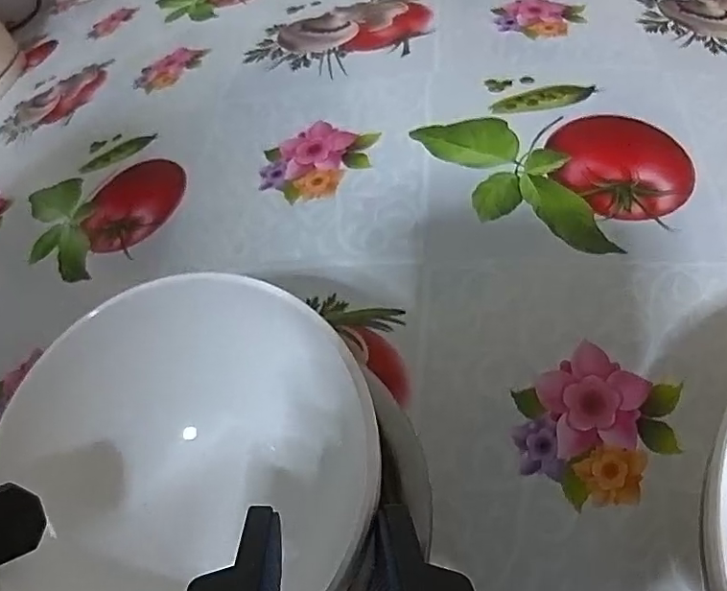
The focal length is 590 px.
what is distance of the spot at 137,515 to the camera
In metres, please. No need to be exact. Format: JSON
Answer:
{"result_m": 0.15}
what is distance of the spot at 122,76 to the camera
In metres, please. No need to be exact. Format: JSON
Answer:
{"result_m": 0.40}
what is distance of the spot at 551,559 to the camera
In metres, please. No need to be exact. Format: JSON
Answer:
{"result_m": 0.16}
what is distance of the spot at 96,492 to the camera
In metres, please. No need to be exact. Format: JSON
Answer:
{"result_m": 0.15}
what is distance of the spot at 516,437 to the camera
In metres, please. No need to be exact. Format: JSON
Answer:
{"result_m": 0.18}
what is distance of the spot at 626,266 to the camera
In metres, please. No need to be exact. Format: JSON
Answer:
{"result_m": 0.21}
